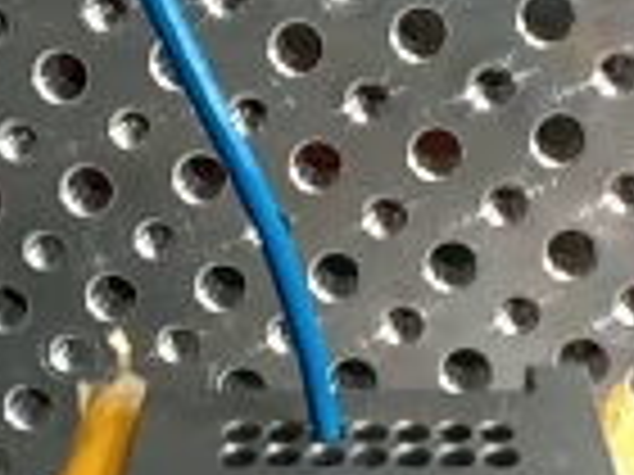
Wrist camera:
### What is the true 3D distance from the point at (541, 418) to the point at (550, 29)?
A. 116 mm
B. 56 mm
A.

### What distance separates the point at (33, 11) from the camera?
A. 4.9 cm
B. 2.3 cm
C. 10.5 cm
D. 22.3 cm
D.

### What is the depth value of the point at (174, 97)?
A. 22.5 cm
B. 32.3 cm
A.

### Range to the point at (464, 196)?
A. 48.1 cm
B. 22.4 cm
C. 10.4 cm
B.

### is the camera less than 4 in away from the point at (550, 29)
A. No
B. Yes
A.

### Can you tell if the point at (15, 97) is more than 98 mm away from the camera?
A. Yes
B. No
A.

